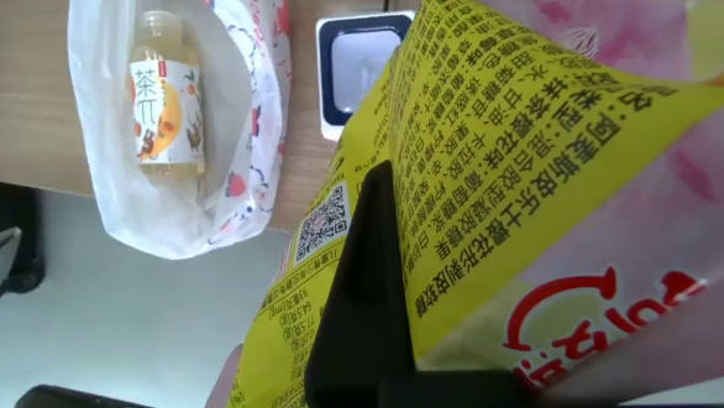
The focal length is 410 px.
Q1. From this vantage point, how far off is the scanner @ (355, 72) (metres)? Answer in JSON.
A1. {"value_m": 0.350}

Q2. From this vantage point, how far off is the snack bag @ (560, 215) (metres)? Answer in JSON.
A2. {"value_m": 0.056}

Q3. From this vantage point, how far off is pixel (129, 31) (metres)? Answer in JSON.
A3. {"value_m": 0.437}

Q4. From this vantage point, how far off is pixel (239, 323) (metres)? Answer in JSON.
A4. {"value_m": 1.408}

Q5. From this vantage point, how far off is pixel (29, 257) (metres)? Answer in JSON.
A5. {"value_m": 1.708}

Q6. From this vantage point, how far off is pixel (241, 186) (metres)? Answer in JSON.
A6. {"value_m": 0.459}

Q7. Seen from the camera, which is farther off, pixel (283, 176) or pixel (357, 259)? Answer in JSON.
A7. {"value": "pixel (283, 176)"}

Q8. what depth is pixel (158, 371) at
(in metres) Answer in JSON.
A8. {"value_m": 1.583}

